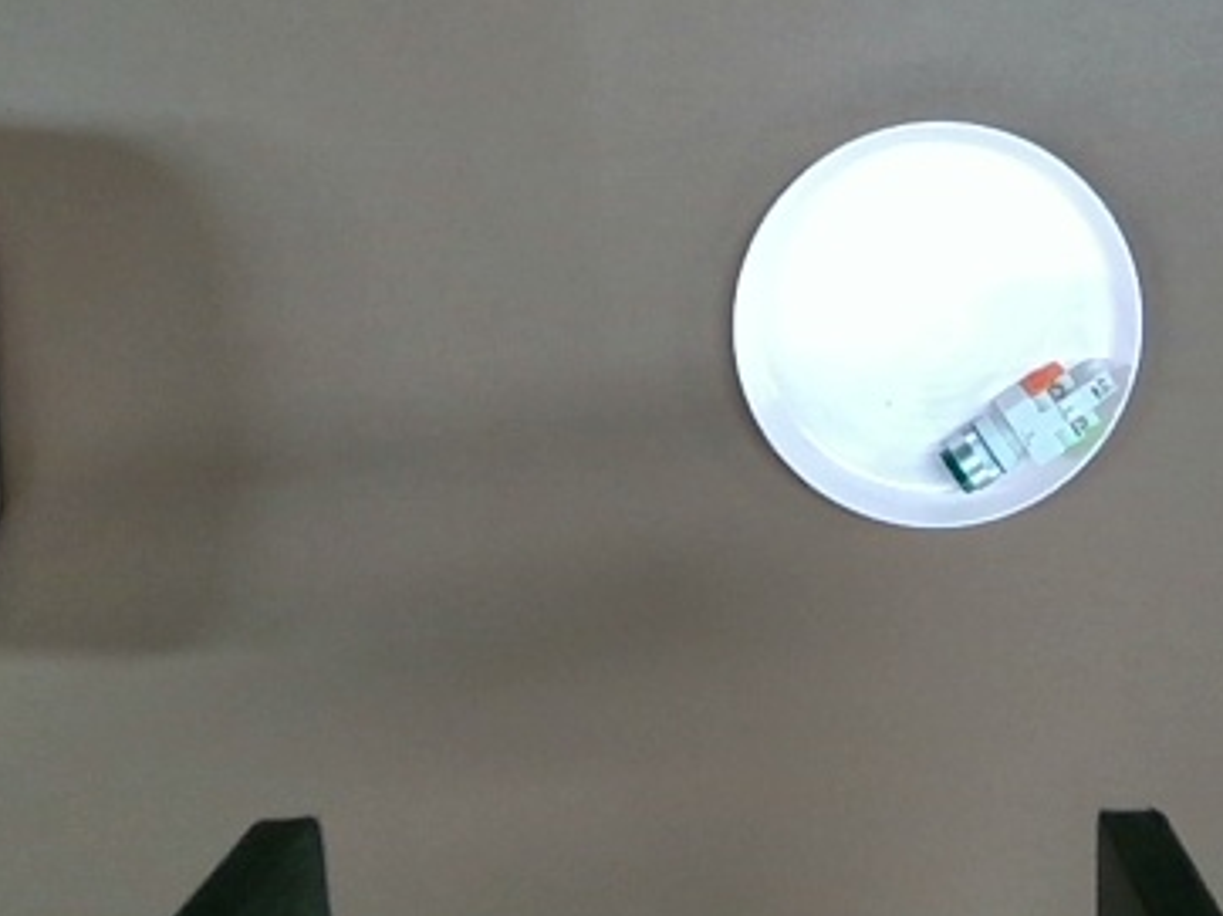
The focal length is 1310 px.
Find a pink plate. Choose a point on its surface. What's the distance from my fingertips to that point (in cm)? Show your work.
Where the fingertips would meet: pixel (712, 839), depth ≈ 16.4 cm
Pink plate: pixel (876, 278), depth ≈ 60.1 cm
Forward = object depth − fingertip depth = 60.1 − 16.4 = 43.7 cm
Right of the fingertips ≈ 4.7 cm
Down from the fingertips ≈ -9.9 cm
Distance = √(forward² + right² + down²) = √(43.7² + 4.7² + (-9.9)²) = 45.1 cm
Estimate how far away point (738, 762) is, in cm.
63.9
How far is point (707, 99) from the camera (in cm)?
59.9
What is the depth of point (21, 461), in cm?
62.9
